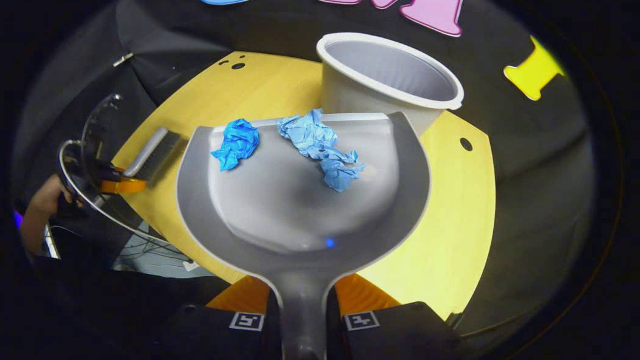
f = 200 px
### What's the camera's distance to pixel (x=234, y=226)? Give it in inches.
around 5.5 in

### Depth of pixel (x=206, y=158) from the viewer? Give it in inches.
around 6.1 in

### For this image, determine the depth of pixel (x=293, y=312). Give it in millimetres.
around 77 mm

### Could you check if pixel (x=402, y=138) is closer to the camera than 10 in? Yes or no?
yes

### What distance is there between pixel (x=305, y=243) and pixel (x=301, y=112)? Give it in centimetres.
around 23.8 cm

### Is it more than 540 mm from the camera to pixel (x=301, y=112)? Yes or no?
no

